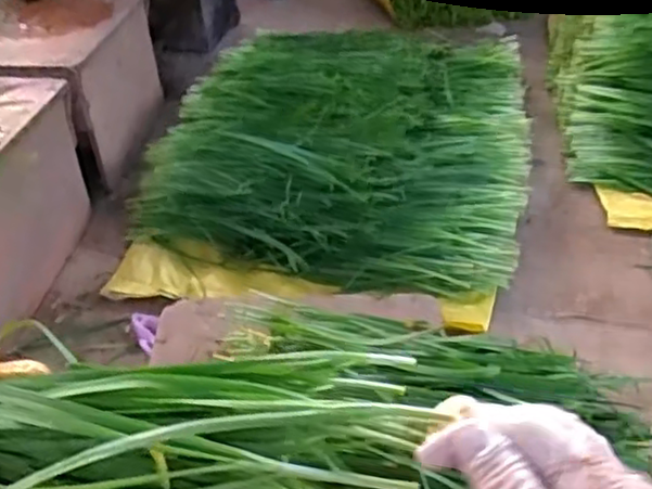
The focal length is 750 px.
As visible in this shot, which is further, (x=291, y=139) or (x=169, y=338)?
(x=291, y=139)

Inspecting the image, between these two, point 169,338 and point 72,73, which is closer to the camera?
point 169,338

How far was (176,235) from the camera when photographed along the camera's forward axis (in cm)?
122.0

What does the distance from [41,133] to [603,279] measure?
0.86 meters

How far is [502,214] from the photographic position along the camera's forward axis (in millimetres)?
1129

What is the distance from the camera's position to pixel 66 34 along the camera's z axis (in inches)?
51.24

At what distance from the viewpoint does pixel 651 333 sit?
1023 mm

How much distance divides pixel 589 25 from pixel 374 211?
709 millimetres

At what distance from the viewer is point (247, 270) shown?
3.775 ft

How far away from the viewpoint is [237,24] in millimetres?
1936

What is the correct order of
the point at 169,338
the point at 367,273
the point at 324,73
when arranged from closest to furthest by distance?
1. the point at 169,338
2. the point at 367,273
3. the point at 324,73

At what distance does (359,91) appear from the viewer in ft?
4.29

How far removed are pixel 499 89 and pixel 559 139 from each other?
156 mm

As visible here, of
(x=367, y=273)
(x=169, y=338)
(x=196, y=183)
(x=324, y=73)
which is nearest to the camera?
(x=169, y=338)

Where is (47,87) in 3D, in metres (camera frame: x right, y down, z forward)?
(-0.413, -0.233, 1.112)

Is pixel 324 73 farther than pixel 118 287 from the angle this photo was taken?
Yes

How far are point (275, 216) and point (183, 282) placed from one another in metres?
0.17

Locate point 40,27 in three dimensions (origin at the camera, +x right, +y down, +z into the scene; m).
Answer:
(-0.507, -0.385, 1.331)

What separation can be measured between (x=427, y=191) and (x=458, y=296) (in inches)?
6.92

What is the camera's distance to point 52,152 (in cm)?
112.7

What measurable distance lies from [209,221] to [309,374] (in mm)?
835

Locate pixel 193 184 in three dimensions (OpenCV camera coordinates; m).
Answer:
(-0.212, -0.096, 1.199)

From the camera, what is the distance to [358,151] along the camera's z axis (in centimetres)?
114.4
